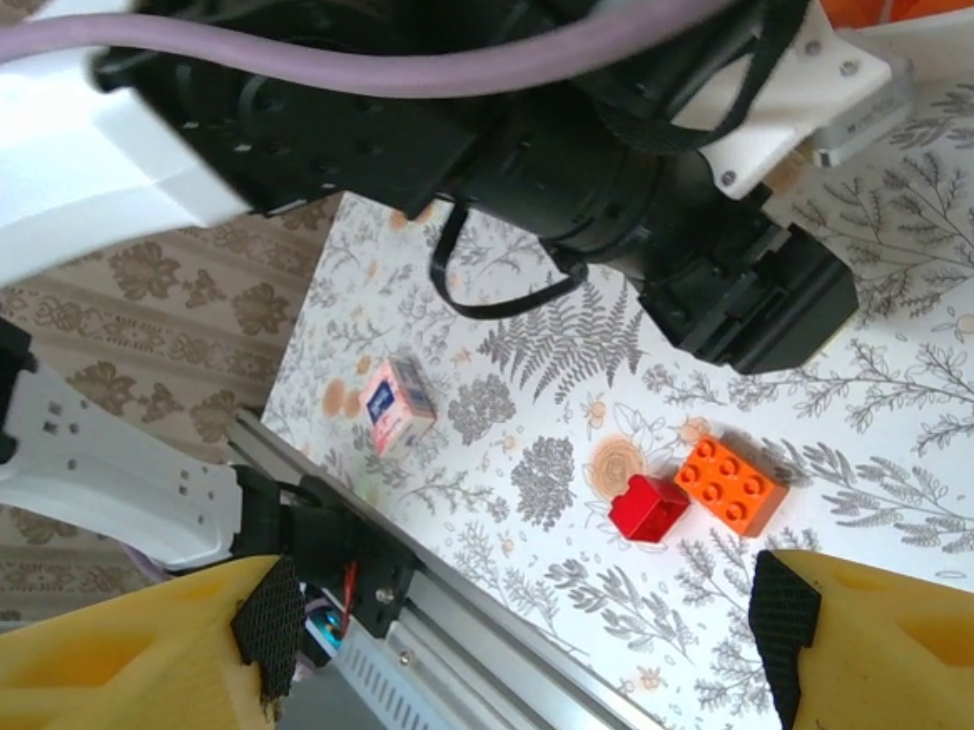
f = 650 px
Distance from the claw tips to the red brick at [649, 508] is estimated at 27.0 cm.
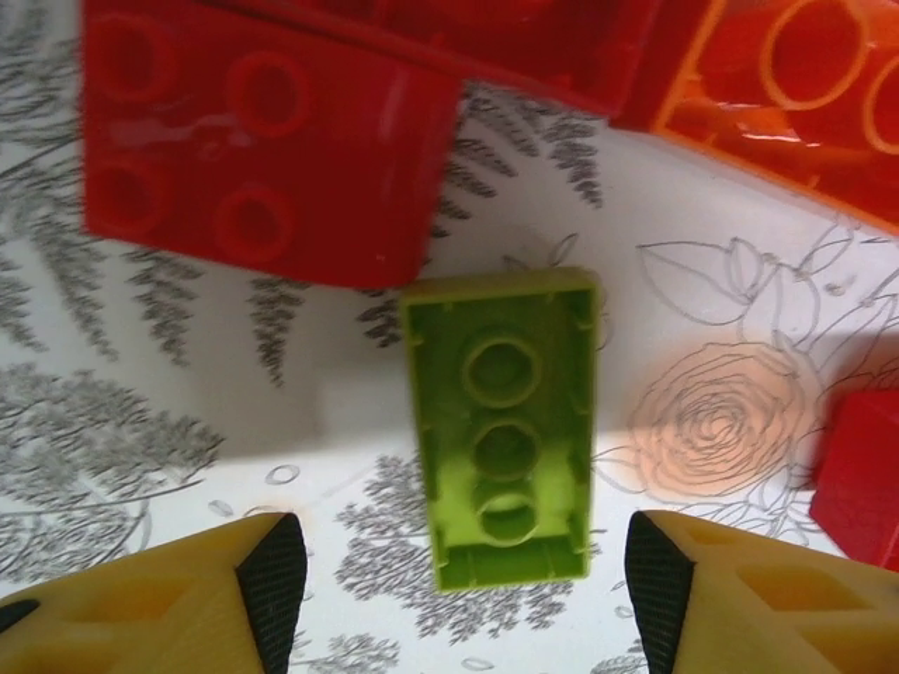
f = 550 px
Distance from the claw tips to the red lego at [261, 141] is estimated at 6.9 cm.
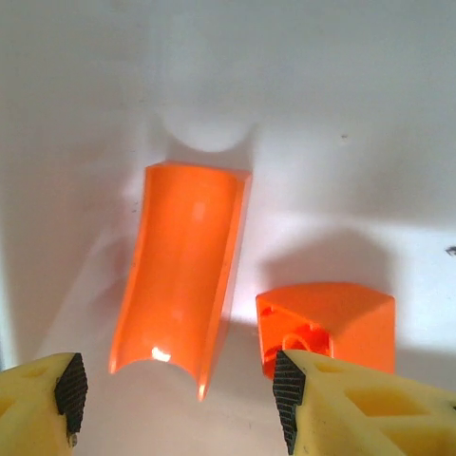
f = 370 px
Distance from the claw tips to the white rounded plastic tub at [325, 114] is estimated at 8.6 cm.
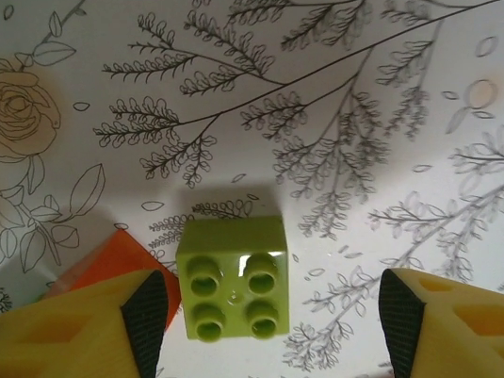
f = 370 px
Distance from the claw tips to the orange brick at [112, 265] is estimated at 5.1 cm.
